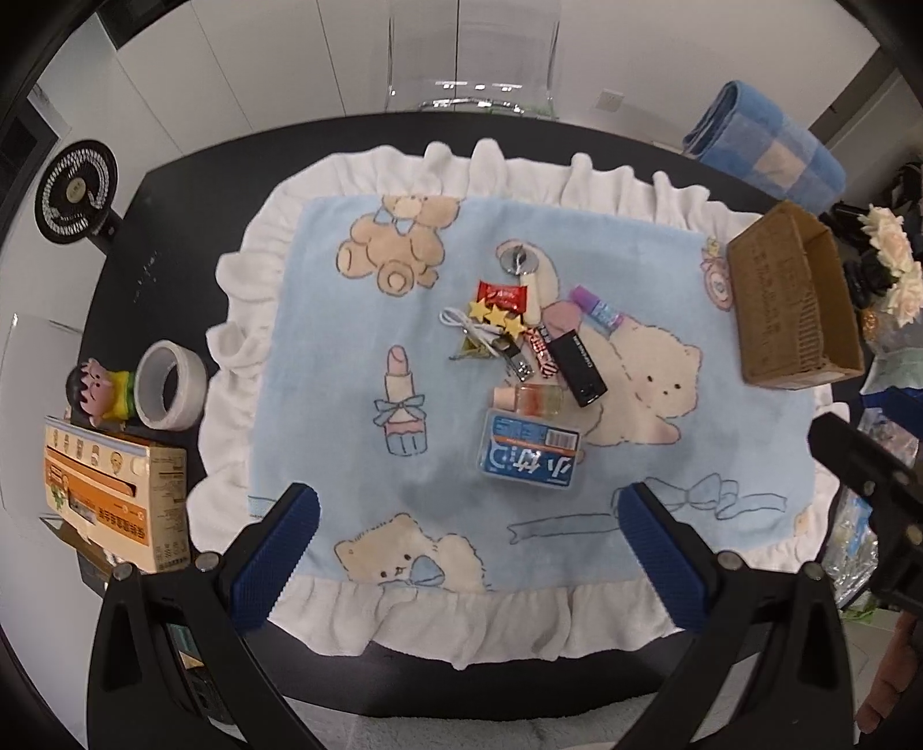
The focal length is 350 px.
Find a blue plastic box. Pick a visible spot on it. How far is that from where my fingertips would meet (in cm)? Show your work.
Where the fingertips would meet: pixel (469, 473), depth ≈ 13.1 cm
Blue plastic box: pixel (529, 456), depth ≈ 28.4 cm
Forward = object depth - fingertip depth = 28.4 - 13.1 = 15.3 cm
Right of the fingertips ≈ 5.0 cm
Down from the fingertips ≈ 2.6 cm
Straight-line distance = √(forward² + right² + down²) = √(15.3² + 5.0² + 2.6²) = 16.3 cm
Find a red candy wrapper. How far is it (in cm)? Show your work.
Pixel: (503, 297)
Edges: (476, 295), (527, 301)
Size in the image = √((527 - 476)² + (301 - 295)²) = 51 px
True size ≈ 5.0 cm
Distance from the camera = focal length · true size / size in the image = 350 · 5.0 / 51 = 34.3 cm
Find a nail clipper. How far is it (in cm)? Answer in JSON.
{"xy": [516, 356], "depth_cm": 32.1}
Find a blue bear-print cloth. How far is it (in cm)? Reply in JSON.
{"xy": [347, 405], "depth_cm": 30.9}
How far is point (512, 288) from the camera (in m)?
0.332
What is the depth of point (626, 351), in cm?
33.8
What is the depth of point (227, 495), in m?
0.279
